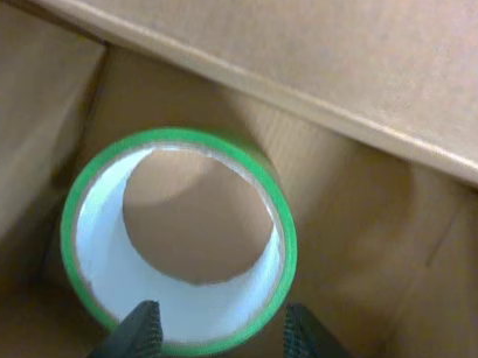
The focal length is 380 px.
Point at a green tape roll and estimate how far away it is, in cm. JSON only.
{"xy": [217, 314], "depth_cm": 16.6}
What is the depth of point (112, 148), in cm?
13.9
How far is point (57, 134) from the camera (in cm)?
16.5
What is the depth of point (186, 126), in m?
0.185
